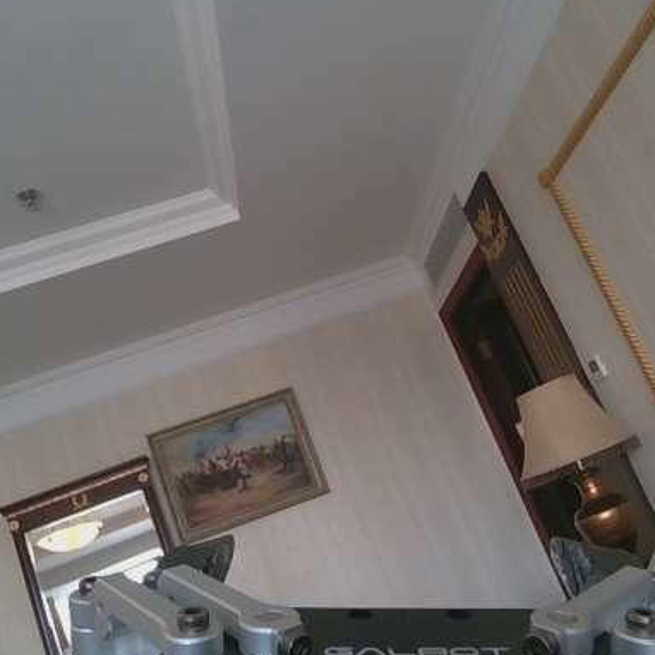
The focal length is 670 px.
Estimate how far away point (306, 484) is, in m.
3.572
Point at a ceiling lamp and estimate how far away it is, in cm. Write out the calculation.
Pixel: (78, 535)
Endpoints: (40, 548), (101, 527)
Size in pixels = √((101 - 40)² + (548 - 527)²) = 65 px
Physical size ≈ 31.1 cm
Distance = focal length × physical size / size in pixels = 670 × 31.1 / 65 = 320.6 cm
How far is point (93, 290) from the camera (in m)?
2.949
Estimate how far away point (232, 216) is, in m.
2.840
